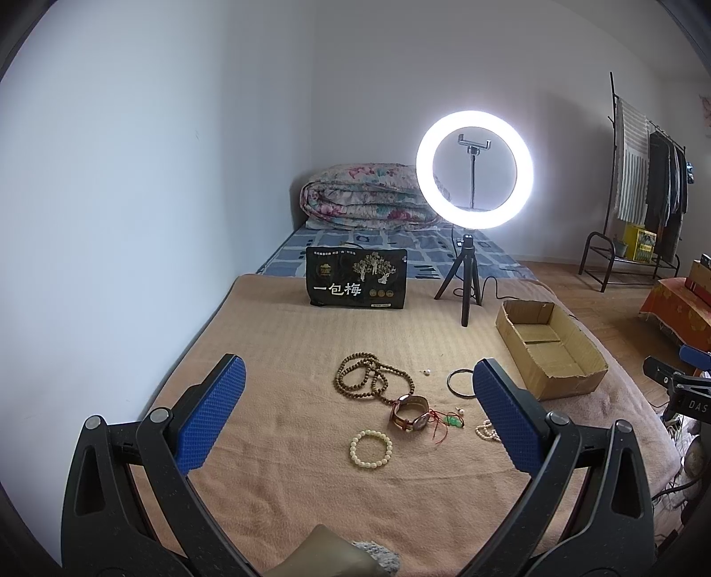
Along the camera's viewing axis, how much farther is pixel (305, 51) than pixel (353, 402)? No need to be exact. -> Something like 736 millimeters.
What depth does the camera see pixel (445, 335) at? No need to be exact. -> Looks like 557 millimeters.
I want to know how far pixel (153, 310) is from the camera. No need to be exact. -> Roughly 396 millimeters.
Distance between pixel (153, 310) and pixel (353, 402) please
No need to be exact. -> Best guess: 387 millimeters.
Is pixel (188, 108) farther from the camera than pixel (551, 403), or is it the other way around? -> That would be pixel (188, 108).
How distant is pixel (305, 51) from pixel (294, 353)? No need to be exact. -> It comes to 1592 millimeters.
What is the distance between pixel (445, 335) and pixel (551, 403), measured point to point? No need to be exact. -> It's about 272 millimeters.
